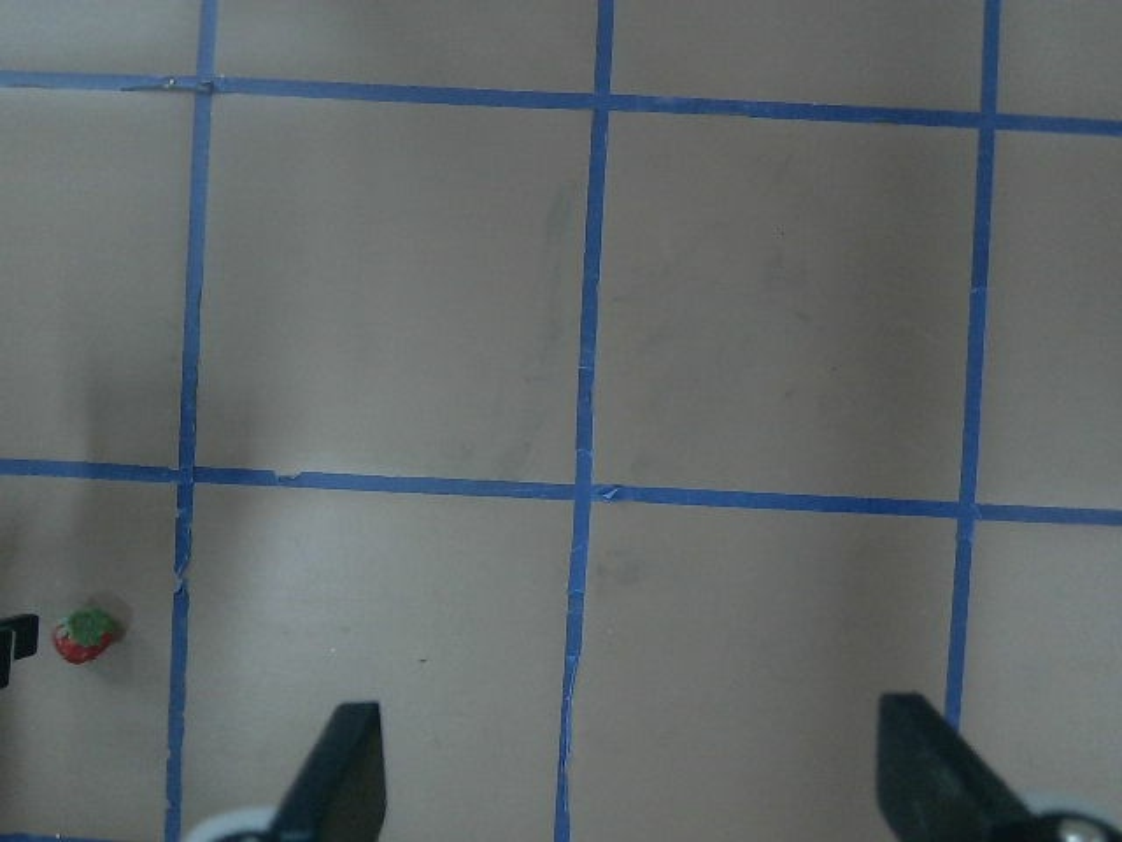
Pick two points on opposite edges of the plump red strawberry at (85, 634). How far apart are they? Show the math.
Actual size: about 2.8 cm
Edge pixels: (71, 616), (100, 653)
Apparent size = sqrt((100 - 71)^2 + (653 - 616)^2) = 47 px
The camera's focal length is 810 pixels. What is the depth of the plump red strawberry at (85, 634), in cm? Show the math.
Distance from the camera = focal length * actual size / apparent size = 810 * 2.8 / 47 = 48.3 cm
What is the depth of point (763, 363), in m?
0.499
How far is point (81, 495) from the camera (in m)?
0.501
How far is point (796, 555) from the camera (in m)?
0.503
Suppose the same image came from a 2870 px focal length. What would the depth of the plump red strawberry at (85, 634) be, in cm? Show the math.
Distance from the camera = focal length * actual size / apparent size = 2870 * 2.8 / 47 = 171.0 cm
